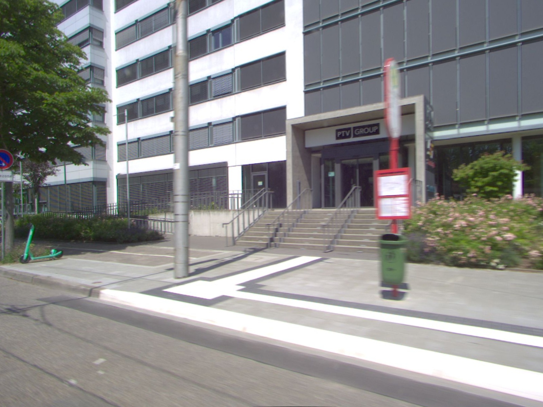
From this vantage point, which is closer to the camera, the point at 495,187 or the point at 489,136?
the point at 495,187

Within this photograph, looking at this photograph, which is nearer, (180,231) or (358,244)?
(180,231)

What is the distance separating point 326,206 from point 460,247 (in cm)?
964

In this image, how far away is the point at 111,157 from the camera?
30094 millimetres

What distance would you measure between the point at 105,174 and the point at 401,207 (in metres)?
29.6

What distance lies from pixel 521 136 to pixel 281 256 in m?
11.4

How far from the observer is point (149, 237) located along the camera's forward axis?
16.2 meters

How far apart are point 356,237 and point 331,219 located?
3.43 ft

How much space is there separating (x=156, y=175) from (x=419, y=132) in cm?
2020

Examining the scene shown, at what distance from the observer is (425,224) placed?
938 cm

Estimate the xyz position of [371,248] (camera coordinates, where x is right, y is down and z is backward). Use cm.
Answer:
(301, 132, -985)

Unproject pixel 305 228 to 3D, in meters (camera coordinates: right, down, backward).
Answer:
(1.32, 0.90, -12.57)

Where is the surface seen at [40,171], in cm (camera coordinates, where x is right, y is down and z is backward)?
(-1821, -245, -2776)

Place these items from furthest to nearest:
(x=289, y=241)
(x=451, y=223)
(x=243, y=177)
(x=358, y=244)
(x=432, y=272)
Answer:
(x=243, y=177), (x=289, y=241), (x=358, y=244), (x=451, y=223), (x=432, y=272)

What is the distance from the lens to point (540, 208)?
901 cm

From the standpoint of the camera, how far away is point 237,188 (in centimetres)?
2186

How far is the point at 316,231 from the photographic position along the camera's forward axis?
39.2ft

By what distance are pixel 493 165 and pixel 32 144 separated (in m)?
15.3

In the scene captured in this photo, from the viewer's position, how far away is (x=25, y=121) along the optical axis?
37.9 ft

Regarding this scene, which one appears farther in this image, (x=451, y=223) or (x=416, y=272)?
(x=451, y=223)

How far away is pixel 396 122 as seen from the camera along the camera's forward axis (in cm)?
506

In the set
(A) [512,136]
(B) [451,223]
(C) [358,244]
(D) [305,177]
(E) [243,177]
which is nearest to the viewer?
(B) [451,223]

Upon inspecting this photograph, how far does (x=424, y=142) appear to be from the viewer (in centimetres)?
1272
